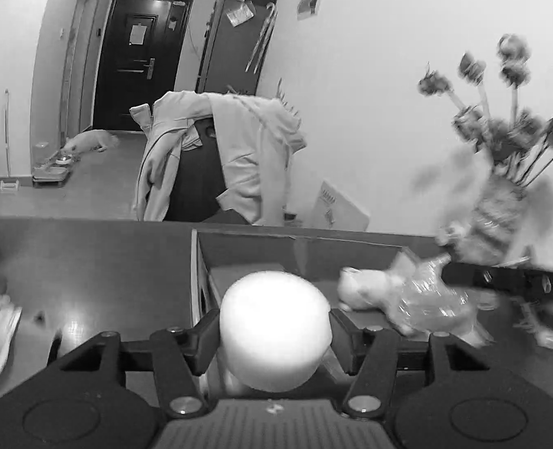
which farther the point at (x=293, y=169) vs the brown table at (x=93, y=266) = the point at (x=293, y=169)
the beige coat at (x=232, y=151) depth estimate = 39.5 in
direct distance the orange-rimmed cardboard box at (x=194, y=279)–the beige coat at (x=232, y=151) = 30.7 in
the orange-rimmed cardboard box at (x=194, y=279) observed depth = 11.2 in
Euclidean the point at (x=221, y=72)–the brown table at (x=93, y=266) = 107.3 in
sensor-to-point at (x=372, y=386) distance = 2.6 in
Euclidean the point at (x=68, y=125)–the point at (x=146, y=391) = 158.0 in
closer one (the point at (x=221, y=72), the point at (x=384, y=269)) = the point at (x=384, y=269)
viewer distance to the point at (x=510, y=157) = 21.3 in
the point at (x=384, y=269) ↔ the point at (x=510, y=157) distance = 17.3 in
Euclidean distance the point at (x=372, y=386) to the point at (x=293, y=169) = 76.1 in
